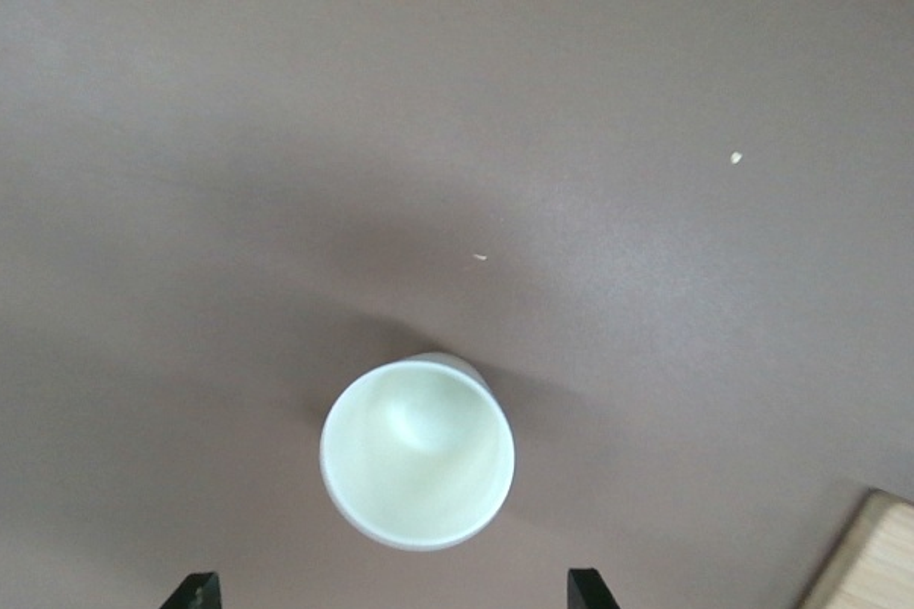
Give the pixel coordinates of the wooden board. (854, 606)
